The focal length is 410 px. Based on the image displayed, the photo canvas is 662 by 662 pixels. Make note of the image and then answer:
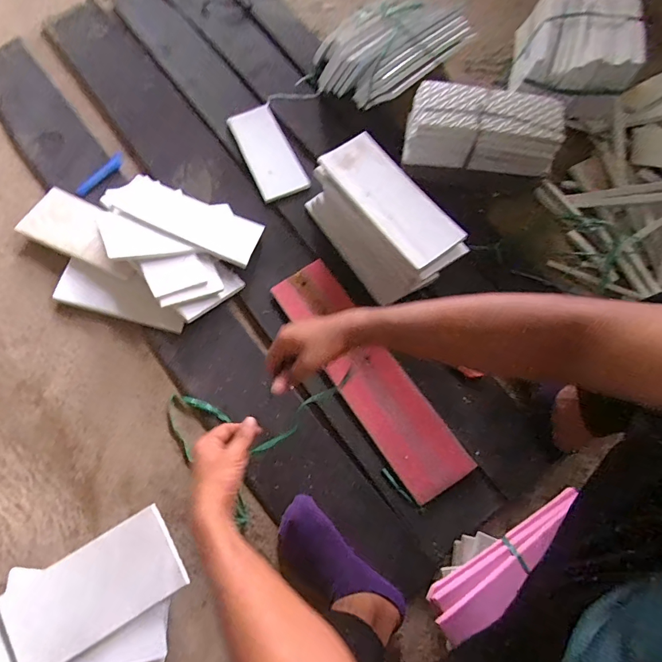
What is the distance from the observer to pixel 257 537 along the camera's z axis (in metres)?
0.678

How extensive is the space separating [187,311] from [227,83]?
637 mm

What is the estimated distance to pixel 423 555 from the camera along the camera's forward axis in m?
0.680

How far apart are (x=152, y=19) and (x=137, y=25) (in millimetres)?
40

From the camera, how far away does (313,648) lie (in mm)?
339

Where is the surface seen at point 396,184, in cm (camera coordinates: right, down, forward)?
(10.8, -25.4, 74.0)

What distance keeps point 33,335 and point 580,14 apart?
133.9 centimetres

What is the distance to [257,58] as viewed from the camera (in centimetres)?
98.5

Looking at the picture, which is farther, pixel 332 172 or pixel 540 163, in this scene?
pixel 540 163

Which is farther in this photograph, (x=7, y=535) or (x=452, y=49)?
(x=452, y=49)

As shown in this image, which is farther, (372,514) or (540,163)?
(540,163)

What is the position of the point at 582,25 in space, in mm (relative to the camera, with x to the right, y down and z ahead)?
(530, -653, 964)

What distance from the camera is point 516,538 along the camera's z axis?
618 millimetres

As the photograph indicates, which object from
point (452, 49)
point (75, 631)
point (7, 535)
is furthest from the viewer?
point (452, 49)

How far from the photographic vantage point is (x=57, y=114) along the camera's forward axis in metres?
0.927

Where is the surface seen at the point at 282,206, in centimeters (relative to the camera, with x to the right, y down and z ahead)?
(-11.5, -27.8, 92.1)

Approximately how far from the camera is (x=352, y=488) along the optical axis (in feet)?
2.360

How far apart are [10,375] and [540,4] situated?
4.578 feet

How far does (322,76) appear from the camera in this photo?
1025 mm

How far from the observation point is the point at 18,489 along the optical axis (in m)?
0.658

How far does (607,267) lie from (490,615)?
0.696 metres

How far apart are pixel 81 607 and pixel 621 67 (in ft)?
4.675

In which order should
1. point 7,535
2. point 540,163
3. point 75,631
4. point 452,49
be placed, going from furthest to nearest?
point 452,49 > point 540,163 > point 7,535 > point 75,631
